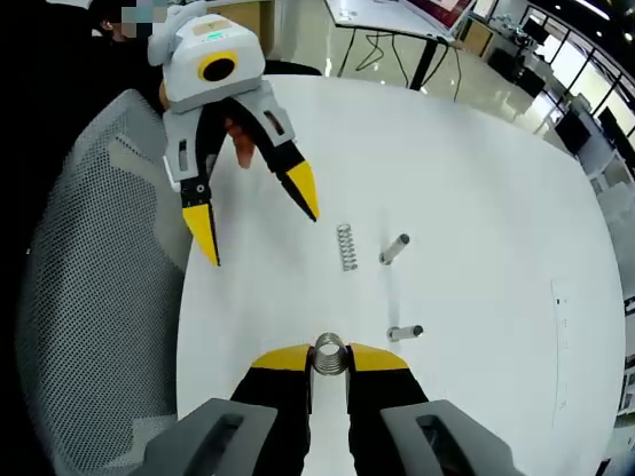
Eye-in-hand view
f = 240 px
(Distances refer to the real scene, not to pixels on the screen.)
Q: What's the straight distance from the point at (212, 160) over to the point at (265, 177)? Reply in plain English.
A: The point at (212, 160) and the point at (265, 177) sit about 92 mm from each other.
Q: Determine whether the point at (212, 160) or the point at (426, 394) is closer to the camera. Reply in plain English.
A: Looking at the point at (212, 160) and the point at (426, 394), the camera sits closer to the point at (426, 394).
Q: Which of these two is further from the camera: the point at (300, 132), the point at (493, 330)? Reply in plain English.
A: From the camera's viewpoint, the farther of the point at (300, 132) and the point at (493, 330) is the point at (300, 132).
